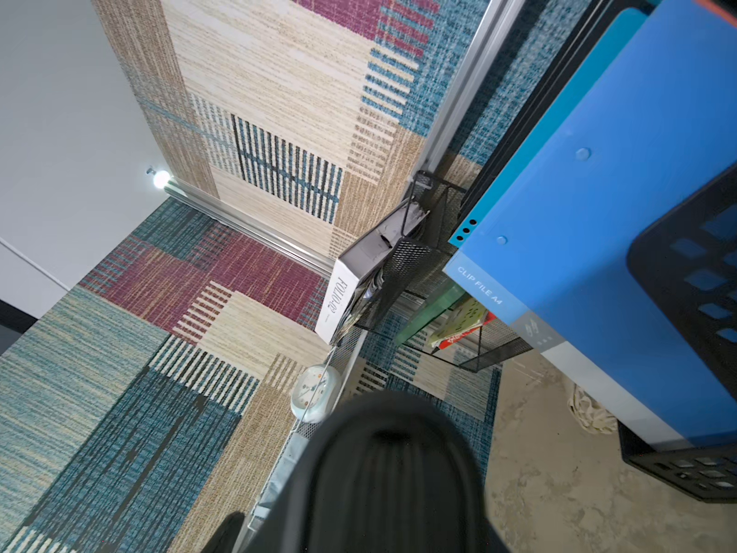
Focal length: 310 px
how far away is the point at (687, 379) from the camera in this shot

0.242 m.

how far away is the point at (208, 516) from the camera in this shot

0.561 m.

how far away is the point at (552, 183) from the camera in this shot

0.223 m.

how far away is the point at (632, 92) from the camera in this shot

0.172 m.

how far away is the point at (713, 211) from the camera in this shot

0.130 m.

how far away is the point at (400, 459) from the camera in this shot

0.070 m.

